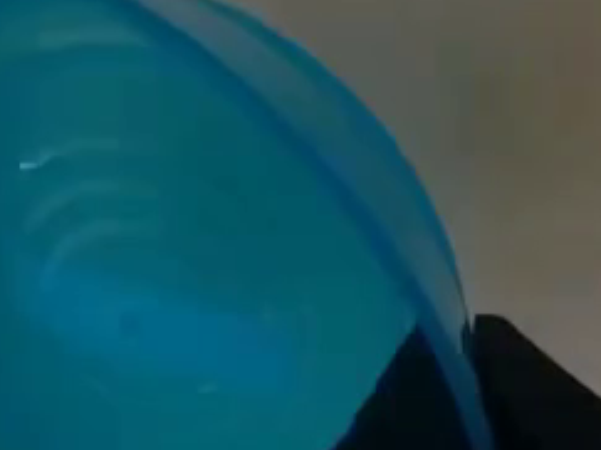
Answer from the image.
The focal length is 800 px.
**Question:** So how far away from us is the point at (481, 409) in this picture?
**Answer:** 7.9 centimetres.

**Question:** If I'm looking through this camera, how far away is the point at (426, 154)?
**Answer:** 13.0 centimetres.

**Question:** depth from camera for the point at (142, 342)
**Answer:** 15.2 centimetres.

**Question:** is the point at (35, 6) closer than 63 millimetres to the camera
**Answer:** No.

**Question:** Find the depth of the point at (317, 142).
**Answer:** 13.9 centimetres.

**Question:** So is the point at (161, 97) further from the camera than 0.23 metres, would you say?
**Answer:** No.

